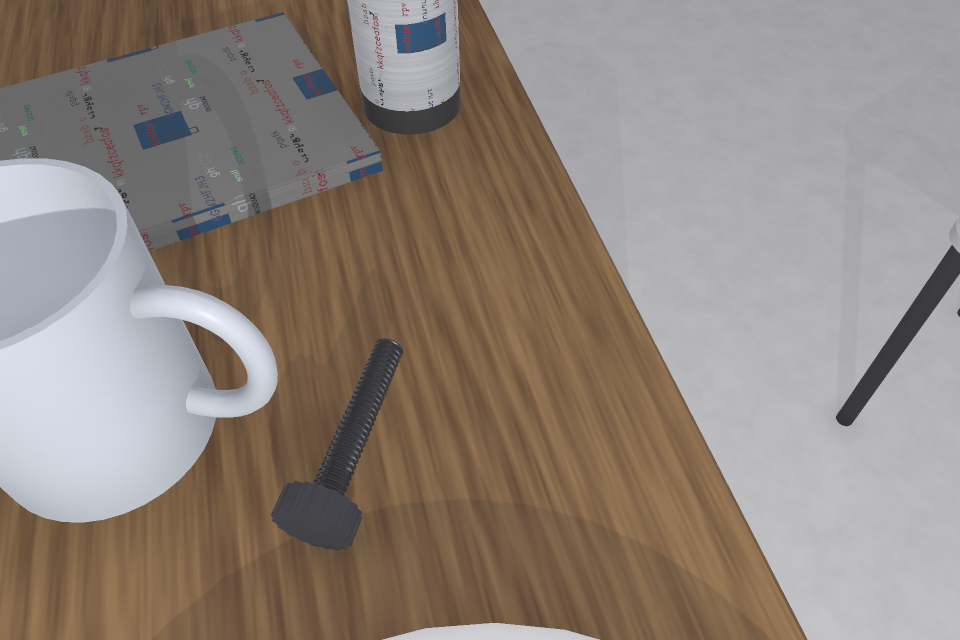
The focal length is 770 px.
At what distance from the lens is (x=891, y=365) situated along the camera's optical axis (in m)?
1.194

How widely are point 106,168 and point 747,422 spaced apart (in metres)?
1.192

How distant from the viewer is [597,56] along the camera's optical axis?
203.9 centimetres

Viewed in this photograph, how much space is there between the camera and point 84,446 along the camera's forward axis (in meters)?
0.244

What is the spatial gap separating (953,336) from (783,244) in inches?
14.03

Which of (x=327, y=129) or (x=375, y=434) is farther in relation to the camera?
(x=327, y=129)

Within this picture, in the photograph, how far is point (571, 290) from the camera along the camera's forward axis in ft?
1.124

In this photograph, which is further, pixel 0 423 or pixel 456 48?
pixel 456 48

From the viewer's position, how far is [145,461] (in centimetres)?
26.6

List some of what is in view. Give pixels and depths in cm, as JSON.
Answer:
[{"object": "bolt", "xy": [326, 500], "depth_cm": 25.2}]

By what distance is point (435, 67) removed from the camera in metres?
0.385

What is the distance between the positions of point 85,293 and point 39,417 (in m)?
0.043

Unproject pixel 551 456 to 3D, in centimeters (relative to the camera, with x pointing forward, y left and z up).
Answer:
(29.1, -2.7, -5.2)

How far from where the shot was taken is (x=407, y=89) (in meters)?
0.389

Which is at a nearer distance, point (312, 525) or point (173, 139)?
point (312, 525)

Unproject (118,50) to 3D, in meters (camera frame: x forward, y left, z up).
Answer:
(0.463, 0.217, 0.162)

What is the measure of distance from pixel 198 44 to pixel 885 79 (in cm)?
198.8

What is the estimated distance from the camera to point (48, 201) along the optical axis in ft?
0.858
